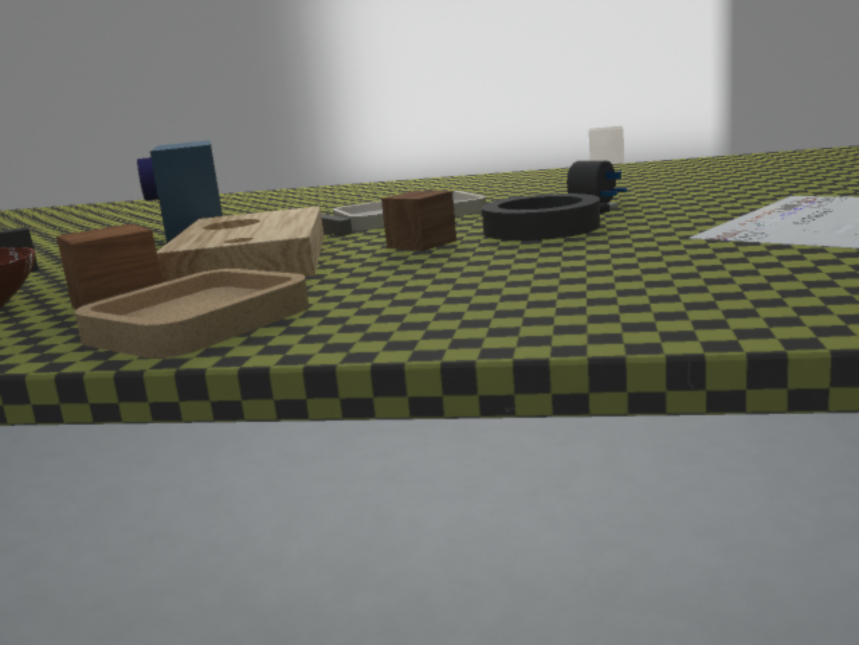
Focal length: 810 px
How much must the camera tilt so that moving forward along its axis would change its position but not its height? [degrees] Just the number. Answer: 16
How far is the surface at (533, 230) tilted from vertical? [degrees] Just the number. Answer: 0
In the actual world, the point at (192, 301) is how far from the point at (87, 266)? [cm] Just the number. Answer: 7.7
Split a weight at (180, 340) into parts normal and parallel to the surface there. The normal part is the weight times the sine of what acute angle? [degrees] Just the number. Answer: 0
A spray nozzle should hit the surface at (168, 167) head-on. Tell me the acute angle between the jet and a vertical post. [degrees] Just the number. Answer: 90
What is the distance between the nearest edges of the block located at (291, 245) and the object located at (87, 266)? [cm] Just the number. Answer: 0.9
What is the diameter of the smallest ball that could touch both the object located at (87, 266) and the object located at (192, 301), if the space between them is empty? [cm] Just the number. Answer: 2.0
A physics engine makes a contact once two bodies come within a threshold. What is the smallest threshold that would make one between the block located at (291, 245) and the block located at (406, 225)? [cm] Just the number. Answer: 5.9
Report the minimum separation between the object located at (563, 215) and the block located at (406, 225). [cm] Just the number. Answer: 2.7
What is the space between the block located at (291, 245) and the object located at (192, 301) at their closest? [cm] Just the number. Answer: 3.6
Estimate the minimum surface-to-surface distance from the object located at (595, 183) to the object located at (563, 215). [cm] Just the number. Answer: 5.9
